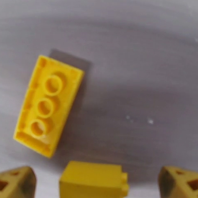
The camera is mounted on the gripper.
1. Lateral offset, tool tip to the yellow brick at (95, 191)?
Taken left-right from the claw, the yellow brick at (95, 191) is located 0.4 cm to the left.
